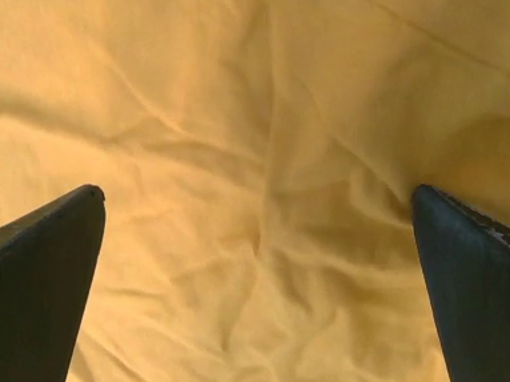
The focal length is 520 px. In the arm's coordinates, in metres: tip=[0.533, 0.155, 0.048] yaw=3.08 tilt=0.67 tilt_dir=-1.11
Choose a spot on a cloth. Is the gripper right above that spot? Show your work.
Cloth: pixel (310, 16)
Going straight down, the gripper lands at: (282, 172)
Offset right in the picture ~ 0.009 m
Offset up in the picture ~ 0.050 m
Picture right, in the arm's axes = (cos(yaw), sin(yaw)) = (cos(3.08), sin(3.08)) = (-0.998, 0.062)
Picture up, in the arm's axes = (-sin(yaw), cos(yaw)) = (-0.062, -0.998)
Move = offset right * picture right + offset up * picture up = 0.009 * (-0.998, 0.062) + 0.050 * (-0.062, -0.998) = (-0.012, -0.049) m
Target = tip + move = (0.533, 0.155) + (-0.012, -0.049) = (0.521, 0.106) m
Distance to move = sqrt((-0.012)**2 + (-0.049)**2) = 0.050 m
Lined up (within 0.02 m)? 0.050 >= 0.02, so no
